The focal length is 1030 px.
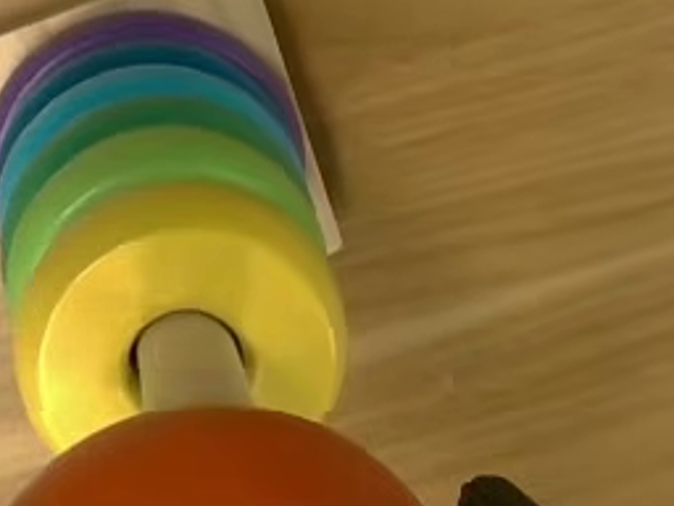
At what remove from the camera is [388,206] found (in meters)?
0.297

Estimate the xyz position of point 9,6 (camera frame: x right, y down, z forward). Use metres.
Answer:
(-0.084, -0.063, 0.254)

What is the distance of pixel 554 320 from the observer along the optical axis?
322 millimetres

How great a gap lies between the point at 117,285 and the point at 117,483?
2.44 inches

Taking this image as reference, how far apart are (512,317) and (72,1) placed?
0.519 feet

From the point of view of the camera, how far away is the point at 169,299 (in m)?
0.142

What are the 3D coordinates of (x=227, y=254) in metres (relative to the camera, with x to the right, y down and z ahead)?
(-0.015, 0.000, 0.142)

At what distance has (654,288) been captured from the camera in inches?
12.87

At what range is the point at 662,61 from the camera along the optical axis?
302 millimetres

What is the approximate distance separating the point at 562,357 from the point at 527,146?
69 millimetres

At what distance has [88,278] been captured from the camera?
5.47 inches

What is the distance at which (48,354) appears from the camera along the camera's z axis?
0.141 metres

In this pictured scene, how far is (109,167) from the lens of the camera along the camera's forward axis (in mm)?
159

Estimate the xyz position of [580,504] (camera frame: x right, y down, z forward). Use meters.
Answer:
(0.077, 0.080, 0.348)

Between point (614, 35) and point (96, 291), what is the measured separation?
0.202 metres

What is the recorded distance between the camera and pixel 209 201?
0.146 m
